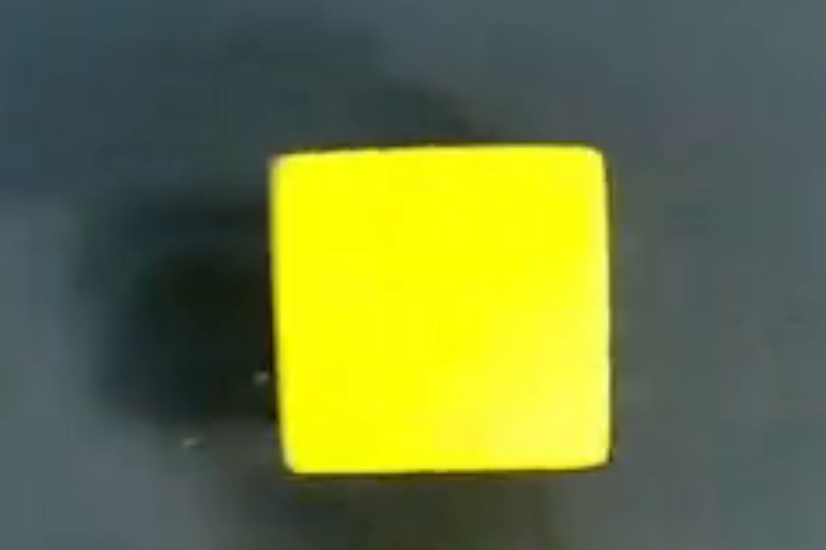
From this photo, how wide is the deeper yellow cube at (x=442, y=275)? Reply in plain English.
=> The deeper yellow cube at (x=442, y=275) measures 3.0 cm across.
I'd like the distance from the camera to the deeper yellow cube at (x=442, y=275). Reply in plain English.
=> The distance between the lens and the deeper yellow cube at (x=442, y=275) is 6.5 cm.
